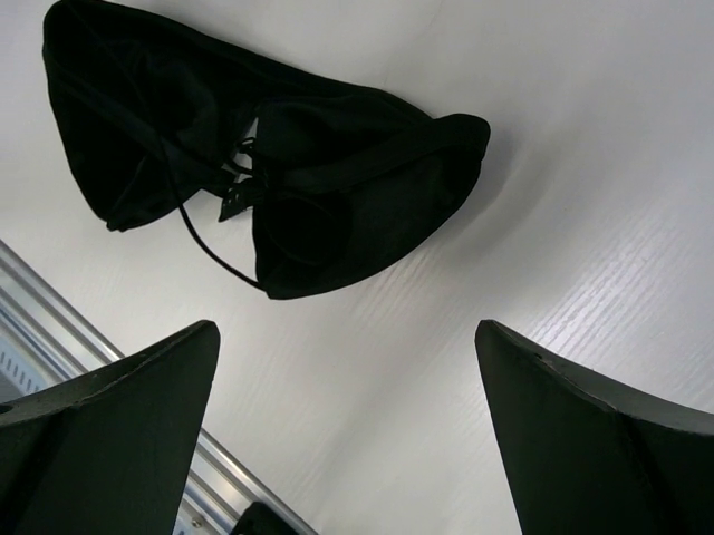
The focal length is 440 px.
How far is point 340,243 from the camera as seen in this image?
0.249 meters

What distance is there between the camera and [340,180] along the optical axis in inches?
9.60

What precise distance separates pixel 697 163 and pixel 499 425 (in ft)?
0.562

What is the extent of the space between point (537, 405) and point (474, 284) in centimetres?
15.6

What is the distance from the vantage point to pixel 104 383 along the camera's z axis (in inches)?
3.51

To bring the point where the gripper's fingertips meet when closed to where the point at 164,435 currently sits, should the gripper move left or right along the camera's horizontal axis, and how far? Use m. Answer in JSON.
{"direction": "left", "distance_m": 0.044}

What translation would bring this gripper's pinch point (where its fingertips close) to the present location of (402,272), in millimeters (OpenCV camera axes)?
(32, -19, 121)

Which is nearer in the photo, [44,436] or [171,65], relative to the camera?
[44,436]

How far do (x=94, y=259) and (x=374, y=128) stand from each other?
0.284 m

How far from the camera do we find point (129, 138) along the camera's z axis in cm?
29.1

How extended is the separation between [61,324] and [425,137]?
385mm

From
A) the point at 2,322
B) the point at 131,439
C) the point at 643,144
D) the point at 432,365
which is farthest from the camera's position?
the point at 2,322

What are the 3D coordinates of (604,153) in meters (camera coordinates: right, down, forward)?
(0.124, -0.059, 0.218)

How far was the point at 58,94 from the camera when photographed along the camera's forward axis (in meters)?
0.281

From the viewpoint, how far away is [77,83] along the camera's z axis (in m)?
0.272

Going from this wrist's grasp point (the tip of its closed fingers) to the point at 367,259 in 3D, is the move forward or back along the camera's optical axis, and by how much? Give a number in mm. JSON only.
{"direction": "forward", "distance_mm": 83}

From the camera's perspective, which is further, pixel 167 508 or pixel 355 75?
pixel 355 75

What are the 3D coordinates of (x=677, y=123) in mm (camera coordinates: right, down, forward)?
(152, -70, 204)

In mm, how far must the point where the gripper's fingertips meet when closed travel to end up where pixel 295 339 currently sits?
168

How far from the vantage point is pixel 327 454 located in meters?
0.318

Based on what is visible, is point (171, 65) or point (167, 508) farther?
point (171, 65)

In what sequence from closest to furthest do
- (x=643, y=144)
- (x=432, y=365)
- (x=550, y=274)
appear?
(x=643, y=144)
(x=550, y=274)
(x=432, y=365)

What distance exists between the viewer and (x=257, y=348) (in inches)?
12.78

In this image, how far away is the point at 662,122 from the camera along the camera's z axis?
0.206 metres

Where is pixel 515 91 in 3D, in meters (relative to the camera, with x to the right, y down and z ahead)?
(0.083, -0.094, 0.227)

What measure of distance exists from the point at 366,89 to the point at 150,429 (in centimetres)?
21.7

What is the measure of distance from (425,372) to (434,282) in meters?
0.059
